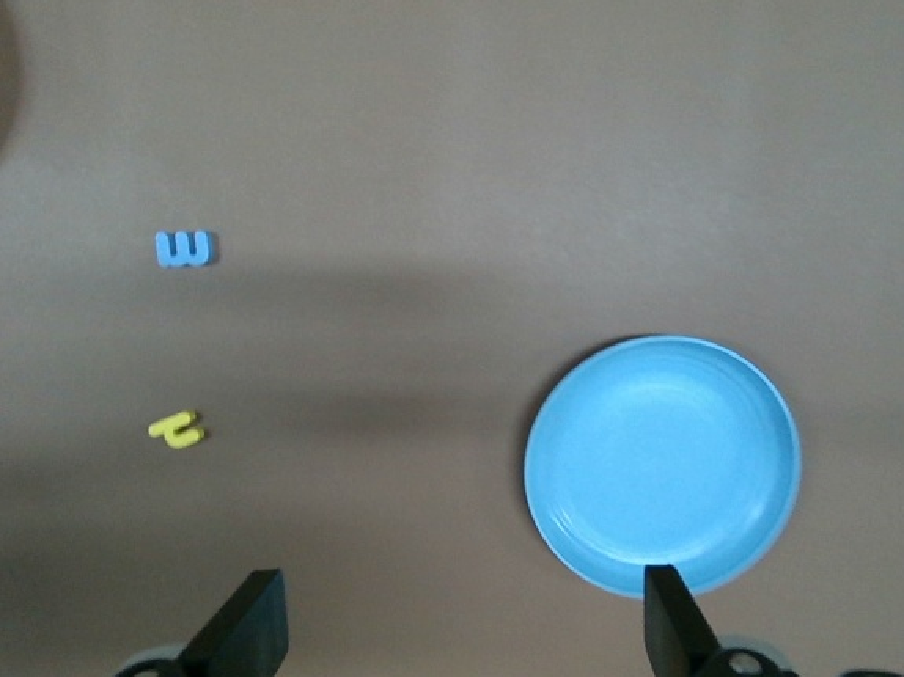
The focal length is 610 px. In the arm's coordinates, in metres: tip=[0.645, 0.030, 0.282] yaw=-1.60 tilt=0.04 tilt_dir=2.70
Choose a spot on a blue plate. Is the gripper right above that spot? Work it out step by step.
Blue plate: pixel (662, 461)
Spot straight below the gripper: (494, 376)
Gap right in the picture ~ 0.124 m
Gap up in the picture ~ -0.065 m
Picture right, in the arm's axes = (cos(yaw), sin(yaw)) = (cos(-1.60), sin(-1.60)) = (-0.029, -1.000)
Picture up, in the arm's axes = (-sin(yaw), cos(yaw)) = (1.000, -0.029)
Move = gap right * picture right + gap up * picture up = 0.124 * (-0.029, -1.000) + (-0.065) * (1.000, -0.029) = (-0.069, -0.122) m
Target = tip + move = (0.645, 0.030) + (-0.069, -0.122) = (0.576, -0.092) m
Distance to move = sqrt((-0.069)**2 + (-0.122)**2) = 0.140 m
Lined up (within 0.02 m)? 0.140 >= 0.02, so no
